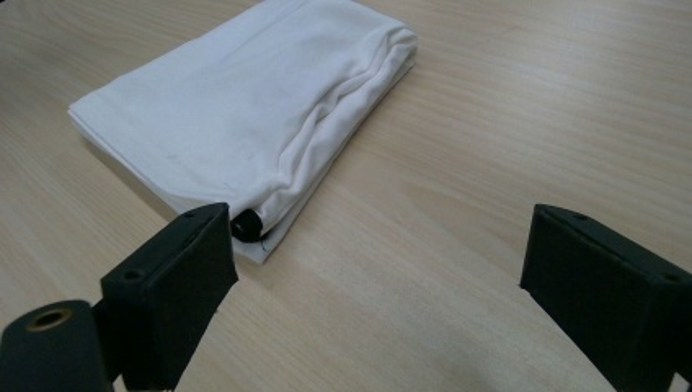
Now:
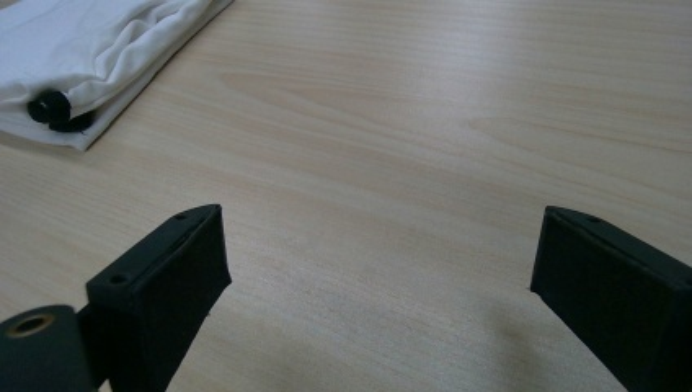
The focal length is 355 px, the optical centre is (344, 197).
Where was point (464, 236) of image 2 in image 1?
out of view
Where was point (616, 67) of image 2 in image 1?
out of view
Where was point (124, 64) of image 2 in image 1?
[309, 165]
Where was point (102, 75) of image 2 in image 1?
[287, 181]
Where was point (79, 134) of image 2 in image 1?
[259, 247]
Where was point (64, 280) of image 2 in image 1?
out of view
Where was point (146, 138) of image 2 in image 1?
[328, 264]
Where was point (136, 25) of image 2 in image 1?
[320, 110]
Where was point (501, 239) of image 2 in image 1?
out of view
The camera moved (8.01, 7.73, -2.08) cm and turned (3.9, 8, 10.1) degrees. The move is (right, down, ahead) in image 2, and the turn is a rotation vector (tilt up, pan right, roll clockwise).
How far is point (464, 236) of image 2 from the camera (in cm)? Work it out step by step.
Match in image 1: out of view, so can't triangulate
Depth ≈ 13.2 cm
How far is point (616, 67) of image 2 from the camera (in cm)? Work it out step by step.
Match in image 1: out of view, so can't triangulate
Depth ≈ 17.5 cm
